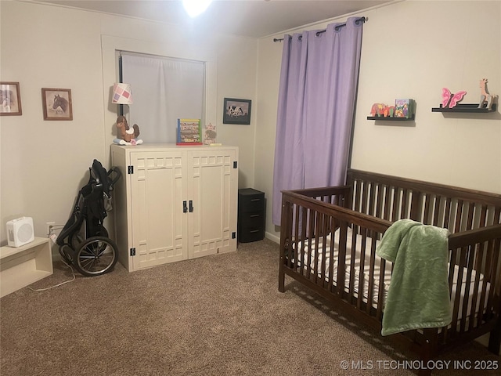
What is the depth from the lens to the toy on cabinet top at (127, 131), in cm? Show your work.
Opposite edges: (122, 115), (122, 145)
Actual size across the line of sight ≈ 27.1 cm
Size in the image = 145 - 115 = 30 px
Focal length ≈ 370 px
Depth = focal length * actual size / size in the image = 370 * 27.1 / 30 = 334.2 cm
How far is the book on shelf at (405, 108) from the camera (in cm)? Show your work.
Opposite edges: (394, 109), (414, 109)
Actual size across the line of sight ≈ 15.1 cm
Size in the image = 414 - 394 = 20 px
Depth = focal length * actual size / size in the image = 370 * 15.1 / 20 = 279.4 cm
